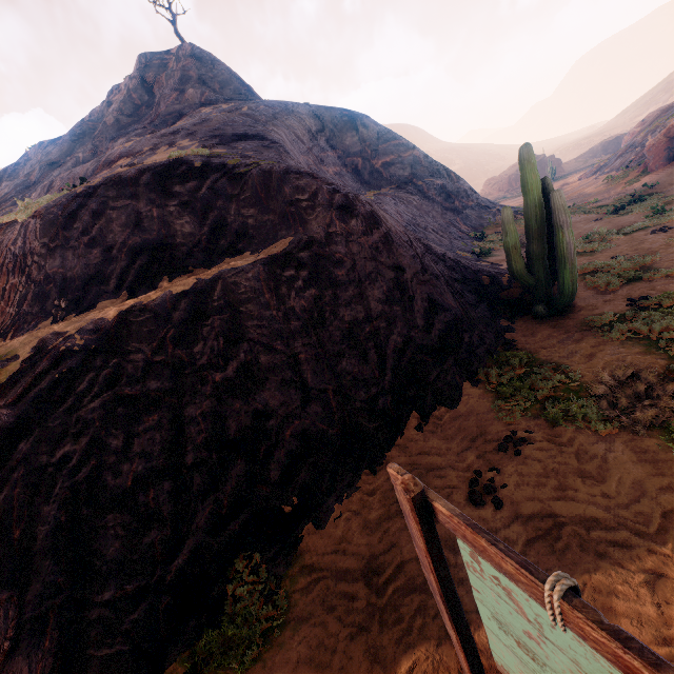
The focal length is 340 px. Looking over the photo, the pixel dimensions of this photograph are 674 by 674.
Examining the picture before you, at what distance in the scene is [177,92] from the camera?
77.9 ft

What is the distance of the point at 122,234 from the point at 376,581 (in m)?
8.41

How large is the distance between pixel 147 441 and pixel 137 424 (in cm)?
29

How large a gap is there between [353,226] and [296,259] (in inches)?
65.0

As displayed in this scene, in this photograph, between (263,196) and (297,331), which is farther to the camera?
(263,196)

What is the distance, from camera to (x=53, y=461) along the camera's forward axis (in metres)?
4.27

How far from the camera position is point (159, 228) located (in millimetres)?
7793

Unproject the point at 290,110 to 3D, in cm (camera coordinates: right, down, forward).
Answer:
(-287, -1388, 2061)

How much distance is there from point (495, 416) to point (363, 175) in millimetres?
21422

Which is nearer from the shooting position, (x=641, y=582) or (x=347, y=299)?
(x=641, y=582)

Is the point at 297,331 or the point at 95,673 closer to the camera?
the point at 95,673

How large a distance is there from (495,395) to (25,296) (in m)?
9.88

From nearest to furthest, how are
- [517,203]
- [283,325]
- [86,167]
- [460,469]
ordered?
1. [460,469]
2. [283,325]
3. [86,167]
4. [517,203]

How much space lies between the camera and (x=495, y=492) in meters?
4.27

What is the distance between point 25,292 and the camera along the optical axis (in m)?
7.30

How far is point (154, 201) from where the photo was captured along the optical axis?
8094 millimetres

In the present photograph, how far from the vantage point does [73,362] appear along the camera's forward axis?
4980mm

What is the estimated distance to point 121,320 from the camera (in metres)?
5.45

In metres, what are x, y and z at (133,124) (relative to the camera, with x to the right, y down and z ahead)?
(-14.76, -15.37, 24.41)

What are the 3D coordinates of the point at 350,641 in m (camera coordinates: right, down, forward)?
(0.13, 2.98, 3.30)

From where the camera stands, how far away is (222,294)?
586 cm

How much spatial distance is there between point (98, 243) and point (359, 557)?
8.22m

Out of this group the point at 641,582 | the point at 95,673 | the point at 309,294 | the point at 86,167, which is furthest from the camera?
the point at 86,167
